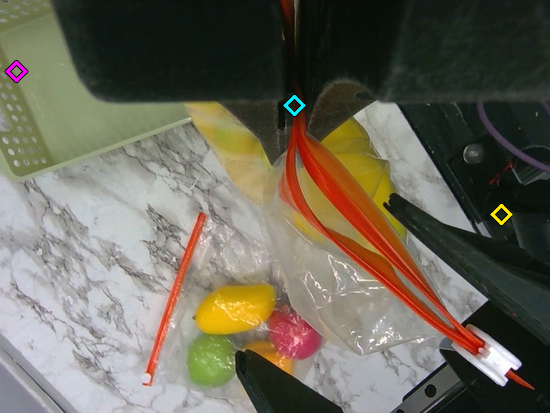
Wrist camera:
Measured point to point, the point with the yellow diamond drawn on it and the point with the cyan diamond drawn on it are 49.8 centimetres apart.
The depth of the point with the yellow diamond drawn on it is 46.7 centimetres.
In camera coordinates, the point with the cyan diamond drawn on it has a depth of 8.2 centimetres.
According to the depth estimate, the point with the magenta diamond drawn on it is 45.5 centimetres from the camera.
